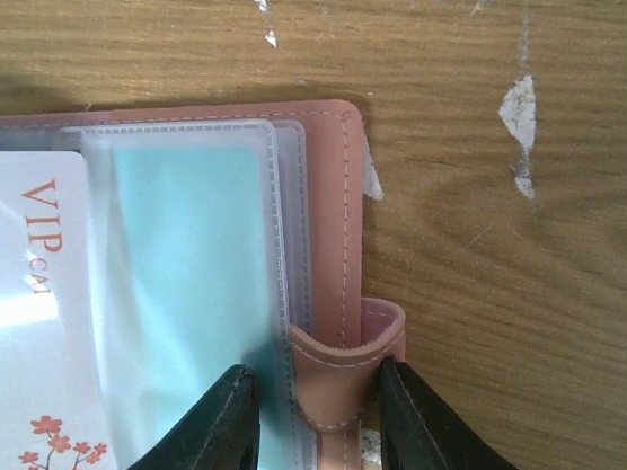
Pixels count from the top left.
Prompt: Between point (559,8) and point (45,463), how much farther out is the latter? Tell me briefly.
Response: Just about 24 millimetres.

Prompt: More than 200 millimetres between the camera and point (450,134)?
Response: no

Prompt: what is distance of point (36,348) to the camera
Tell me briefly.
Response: It's about 97 millimetres away.

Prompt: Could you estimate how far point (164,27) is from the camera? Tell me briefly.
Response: It's about 99 millimetres away.

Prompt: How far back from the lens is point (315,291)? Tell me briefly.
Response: I'd estimate 89 millimetres.

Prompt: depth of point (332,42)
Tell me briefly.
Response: It's roughly 90 millimetres from the lens.

